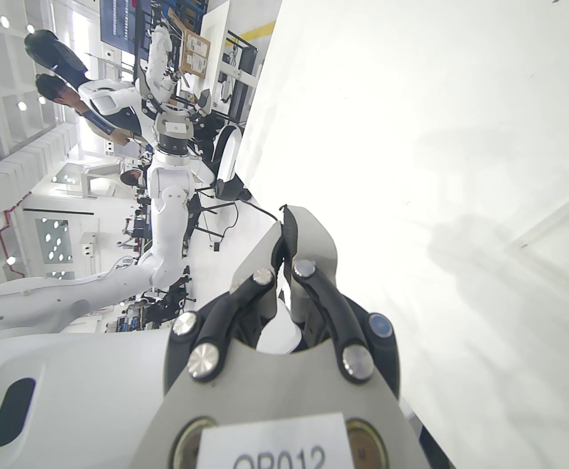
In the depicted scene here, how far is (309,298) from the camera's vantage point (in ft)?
0.282

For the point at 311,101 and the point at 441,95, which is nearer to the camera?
the point at 441,95

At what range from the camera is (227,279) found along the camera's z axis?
2.712m

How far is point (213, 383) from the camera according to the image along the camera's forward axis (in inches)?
2.18

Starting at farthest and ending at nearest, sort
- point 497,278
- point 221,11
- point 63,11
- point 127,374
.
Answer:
1. point 63,11
2. point 221,11
3. point 127,374
4. point 497,278

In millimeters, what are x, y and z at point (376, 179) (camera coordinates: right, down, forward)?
(120, -63, 269)

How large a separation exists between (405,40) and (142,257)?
2.646 feet

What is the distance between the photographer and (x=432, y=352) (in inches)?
8.13

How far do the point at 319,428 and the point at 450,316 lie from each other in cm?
21.8

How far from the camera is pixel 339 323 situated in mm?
67

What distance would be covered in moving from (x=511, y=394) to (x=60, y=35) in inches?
275.42

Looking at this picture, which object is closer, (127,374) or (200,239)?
(127,374)

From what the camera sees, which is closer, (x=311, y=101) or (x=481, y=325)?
(x=481, y=325)

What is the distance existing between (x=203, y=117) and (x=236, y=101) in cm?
243.5

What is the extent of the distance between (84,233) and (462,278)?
21.712ft

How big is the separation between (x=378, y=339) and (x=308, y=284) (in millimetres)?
31

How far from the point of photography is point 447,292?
0.200 m

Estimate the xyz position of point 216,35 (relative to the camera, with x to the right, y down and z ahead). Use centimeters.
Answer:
(-45.7, -122.6, 126.5)

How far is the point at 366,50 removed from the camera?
29.2 centimetres

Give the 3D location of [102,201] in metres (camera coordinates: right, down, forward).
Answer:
(-4.507, -0.606, 4.790)

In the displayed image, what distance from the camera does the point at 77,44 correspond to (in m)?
3.898

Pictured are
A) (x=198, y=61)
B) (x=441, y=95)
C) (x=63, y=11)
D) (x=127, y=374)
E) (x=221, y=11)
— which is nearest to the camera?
(x=441, y=95)

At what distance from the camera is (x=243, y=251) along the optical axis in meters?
2.331
